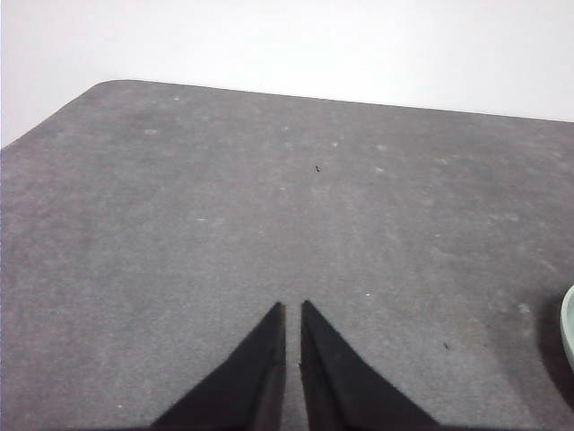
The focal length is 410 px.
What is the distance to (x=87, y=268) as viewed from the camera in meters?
0.300

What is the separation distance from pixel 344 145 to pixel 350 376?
0.489 metres

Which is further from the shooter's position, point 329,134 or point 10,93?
point 10,93

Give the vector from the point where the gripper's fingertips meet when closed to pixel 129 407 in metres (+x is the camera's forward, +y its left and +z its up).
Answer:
(0.093, 0.088, -0.071)

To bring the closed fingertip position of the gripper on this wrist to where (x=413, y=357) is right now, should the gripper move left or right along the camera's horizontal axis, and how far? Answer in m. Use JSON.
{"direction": "right", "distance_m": 0.076}

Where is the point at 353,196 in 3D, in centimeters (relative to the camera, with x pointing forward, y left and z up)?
(43.3, -6.4, 2.1)

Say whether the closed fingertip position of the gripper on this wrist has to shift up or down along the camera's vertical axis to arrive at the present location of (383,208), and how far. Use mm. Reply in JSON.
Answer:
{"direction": "up", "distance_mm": 37}

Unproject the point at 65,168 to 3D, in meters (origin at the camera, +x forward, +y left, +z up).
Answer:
(0.417, 0.233, 0.049)

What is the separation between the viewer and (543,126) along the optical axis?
0.703 metres

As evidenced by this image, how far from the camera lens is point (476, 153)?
1.862 feet

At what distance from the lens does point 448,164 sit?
1.732 ft

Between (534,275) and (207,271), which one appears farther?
(534,275)

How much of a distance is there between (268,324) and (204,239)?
247 millimetres

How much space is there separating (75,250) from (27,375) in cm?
11.0

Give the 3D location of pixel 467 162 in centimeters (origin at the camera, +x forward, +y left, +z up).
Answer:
(54.0, -22.9, 7.1)

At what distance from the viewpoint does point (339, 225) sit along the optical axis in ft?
1.252

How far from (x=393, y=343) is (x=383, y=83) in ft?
1.731

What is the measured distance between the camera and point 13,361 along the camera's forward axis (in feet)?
0.756

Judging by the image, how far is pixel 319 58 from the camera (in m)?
0.666

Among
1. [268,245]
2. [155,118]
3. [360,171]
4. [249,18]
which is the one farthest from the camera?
[249,18]

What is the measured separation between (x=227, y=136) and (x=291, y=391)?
0.371m

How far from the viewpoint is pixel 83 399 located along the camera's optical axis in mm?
217

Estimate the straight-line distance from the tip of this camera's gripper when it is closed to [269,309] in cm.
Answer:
16.6

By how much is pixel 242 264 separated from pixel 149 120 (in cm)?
32.1

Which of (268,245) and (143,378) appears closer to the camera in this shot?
(143,378)

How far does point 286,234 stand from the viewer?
1.187 feet

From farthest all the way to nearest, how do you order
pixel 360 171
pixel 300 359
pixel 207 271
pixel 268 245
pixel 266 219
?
pixel 360 171, pixel 266 219, pixel 268 245, pixel 207 271, pixel 300 359
